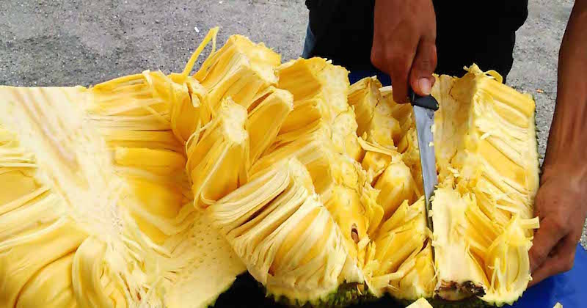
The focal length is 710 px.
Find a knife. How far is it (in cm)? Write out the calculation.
Location: (425, 144)
Edges: (423, 96), (431, 229)
Span in the image = √((431 − 423)² + (229 − 96)²) = 133 px
Actual span ≈ 16.0 cm
Depth = focal length × actual span / span in the image = 710 × 16.0 / 133 = 85.4 cm
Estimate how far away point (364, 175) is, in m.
0.83
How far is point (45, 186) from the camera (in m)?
0.70
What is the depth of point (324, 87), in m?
0.88
